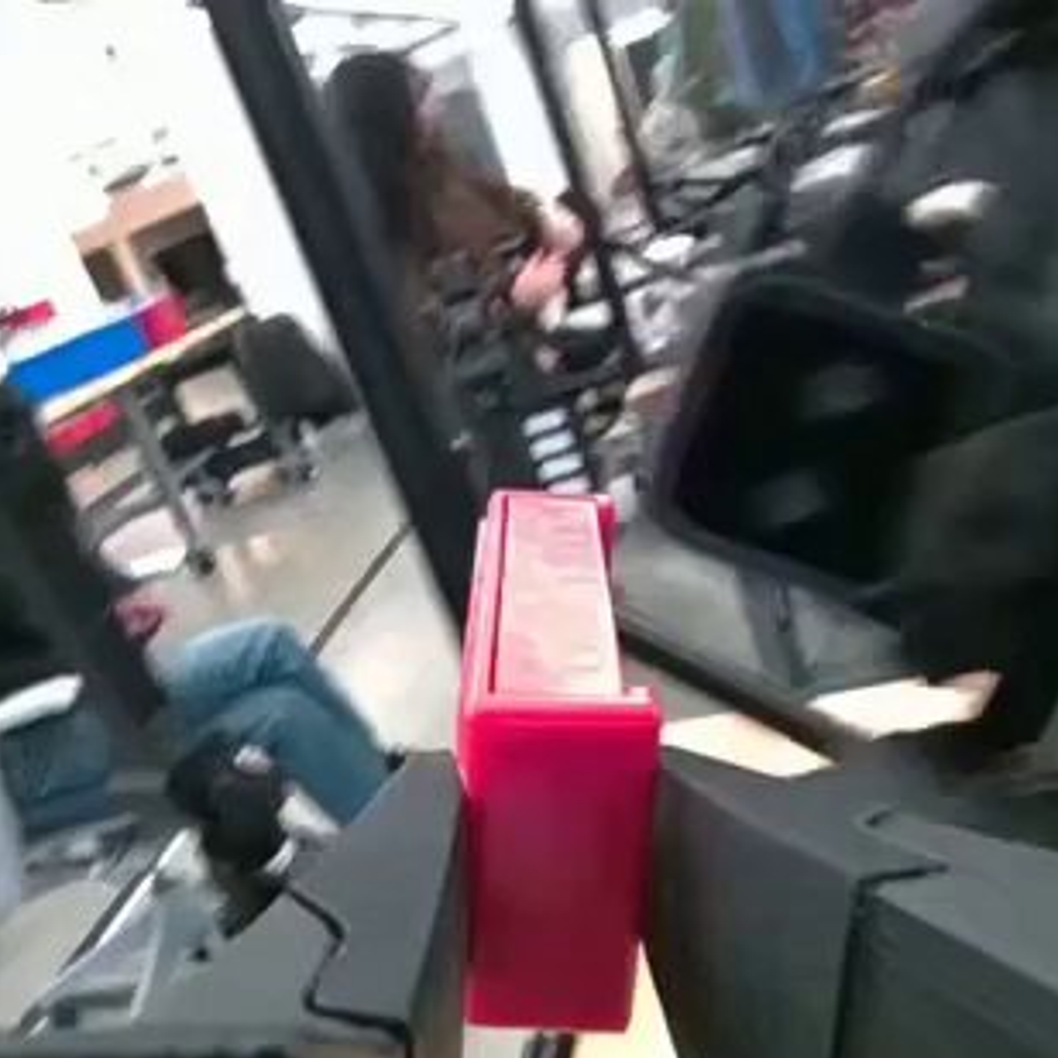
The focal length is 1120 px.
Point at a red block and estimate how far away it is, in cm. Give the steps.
Position in the image: (558, 901)
Edges: (454, 753), (656, 770)
Size in the image = √((656 − 454)² + (770 − 753)²) = 203 px
True size ≈ 1.7 cm
Depth = focal length × true size ÷ size in the image = 1120 × 1.7 ÷ 203 = 9.4 cm
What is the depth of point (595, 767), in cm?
9.3
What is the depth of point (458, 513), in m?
0.601
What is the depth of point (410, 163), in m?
2.316
